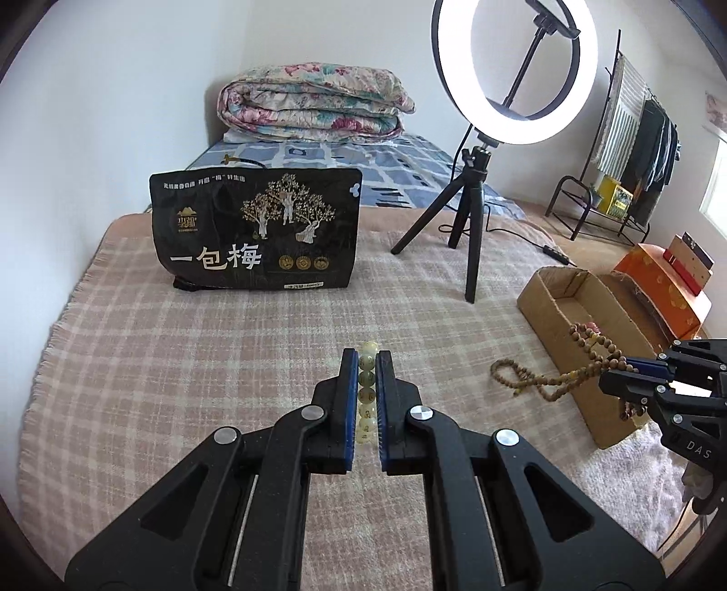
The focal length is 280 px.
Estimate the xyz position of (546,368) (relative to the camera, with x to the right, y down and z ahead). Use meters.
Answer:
(0.228, 0.101, 0.285)

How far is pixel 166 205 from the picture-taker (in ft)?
0.775

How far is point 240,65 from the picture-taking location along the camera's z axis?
0.979 m

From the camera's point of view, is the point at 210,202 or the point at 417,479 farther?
the point at 210,202

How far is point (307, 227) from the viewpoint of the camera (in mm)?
289

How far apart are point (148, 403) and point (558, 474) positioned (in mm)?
289

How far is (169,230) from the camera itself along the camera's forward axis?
9.81 inches

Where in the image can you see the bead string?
(531, 374)

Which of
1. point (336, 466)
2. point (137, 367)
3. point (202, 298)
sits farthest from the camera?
point (202, 298)

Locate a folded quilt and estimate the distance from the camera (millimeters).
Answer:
(314, 105), 855 millimeters

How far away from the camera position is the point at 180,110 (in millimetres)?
552

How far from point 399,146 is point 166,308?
3.617 feet

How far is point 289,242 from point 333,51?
1.367 metres

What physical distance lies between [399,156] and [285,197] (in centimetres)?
79.6

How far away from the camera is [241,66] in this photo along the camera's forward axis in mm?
983

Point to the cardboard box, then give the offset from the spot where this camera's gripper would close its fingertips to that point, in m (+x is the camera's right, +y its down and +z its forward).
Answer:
(545, 299), offset (0.230, -0.018, 0.170)

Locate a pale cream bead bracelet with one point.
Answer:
(367, 363)

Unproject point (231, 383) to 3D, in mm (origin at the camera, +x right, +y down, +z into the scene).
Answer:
(-121, 88, 224)

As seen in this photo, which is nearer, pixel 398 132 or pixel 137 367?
pixel 137 367

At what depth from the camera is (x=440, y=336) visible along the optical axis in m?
0.307

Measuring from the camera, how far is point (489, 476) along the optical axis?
0.196 feet
